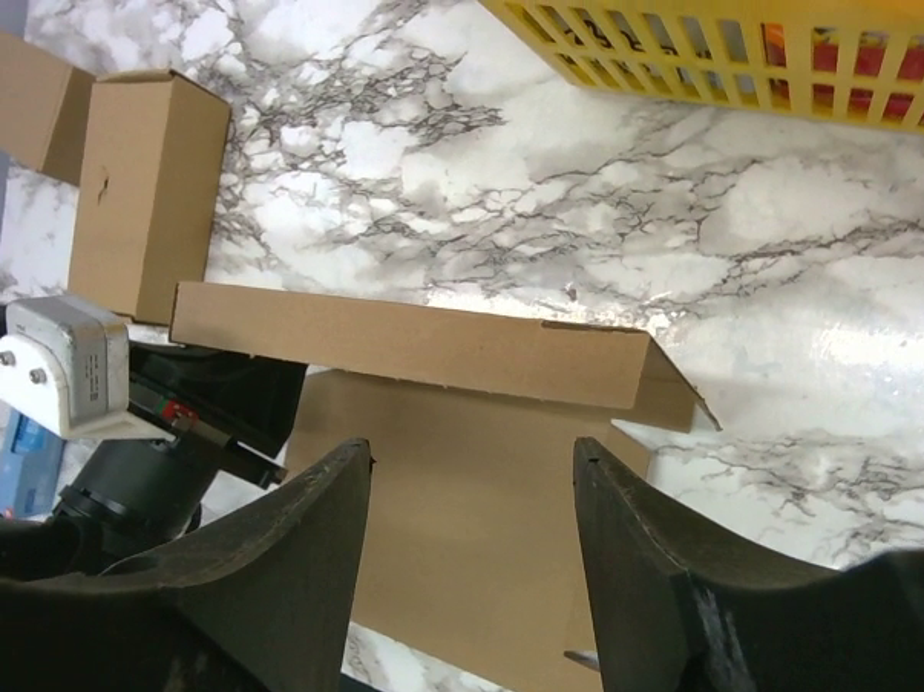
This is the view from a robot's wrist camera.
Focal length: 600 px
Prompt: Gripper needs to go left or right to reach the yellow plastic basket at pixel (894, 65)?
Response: Right

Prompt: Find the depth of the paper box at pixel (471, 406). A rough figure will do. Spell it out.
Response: Thirty-seven centimetres

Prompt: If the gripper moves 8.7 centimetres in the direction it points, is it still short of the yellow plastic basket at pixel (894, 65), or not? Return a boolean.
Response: True

